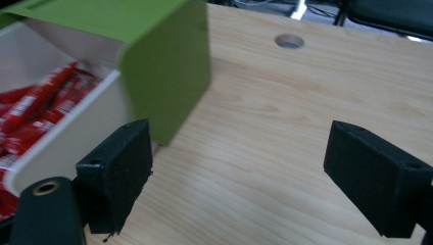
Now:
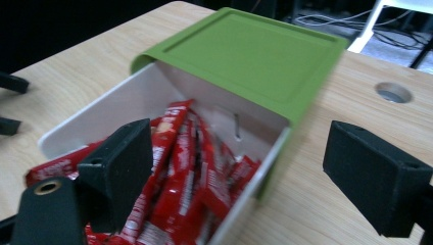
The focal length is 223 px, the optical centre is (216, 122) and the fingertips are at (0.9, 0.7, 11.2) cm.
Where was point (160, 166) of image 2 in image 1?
[29, 111]
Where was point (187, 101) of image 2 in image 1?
[74, 62]
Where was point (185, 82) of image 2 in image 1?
[70, 42]
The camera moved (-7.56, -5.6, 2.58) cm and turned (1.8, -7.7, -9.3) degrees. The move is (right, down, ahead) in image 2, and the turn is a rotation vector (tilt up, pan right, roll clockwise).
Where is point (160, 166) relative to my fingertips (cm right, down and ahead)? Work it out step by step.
Same point in image 1: (29, 111)
Lens distortion: small
With the camera's turn undone = (29, 111) rotated by (-1.8, 7.7, 9.3) degrees = (79, 94)
Shift in x = 79 - 160 = -81 px
Pixels from centre = 79 - 216 = -137 px
Depth = (focal length · move right - pixels from centre · move ahead) / shift = (223 · (-7.56) - (-137) · 2.58) / (-81) = (-1685.88 - (-353.46)) / (-81) = -1332.42 / (-81) = 16.4 cm
Right of the camera = (x - centre x) · depth / focal length = (160 - 216) · 16.4 / 223 = -4.1 cm
Down from the camera = (y - centre y) · depth / focal length = (166 - 122) · 16.4 / 223 = 3.2 cm
From the fingertips = (right, down, depth) - fingertips = (-4.1, 3.2, 16.4) - (0.9, 0.7, 11.2) = (-5.0, 2.5, 5.2) cm
Between the fingers? no
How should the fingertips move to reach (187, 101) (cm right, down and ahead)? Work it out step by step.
Same point in image 1: (74, 62)
Lens distortion: small
With the camera's turn undone = (74, 62) rotated by (-1.8, 7.7, 9.3) degrees = (124, 55)
Shift in x = 124 - 187 = -63 px
Pixels from centre = 124 - 216 = -92 px
Depth = (focal length · move right - pixels from centre · move ahead) / shift = (223 · (-7.56) - (-92) · 2.58) / (-63) = (-1685.88 - (-237.36)) / (-63) = -1448.52 / (-63) = 23.0 cm
Right of the camera = (x - centre x) · depth / focal length = (187 - 216) · 23.0 / 223 = -3.0 cm
Down from the camera = (y - centre y) · depth / focal length = (101 - 122) · 23.0 / 223 = -2.2 cm
From the fingertips = (right, down, depth) - fingertips = (-3.0, -2.2, 23.0) - (0.9, 0.7, 11.2) = (-3.9, -2.9, 11.8) cm
Between the fingers? no
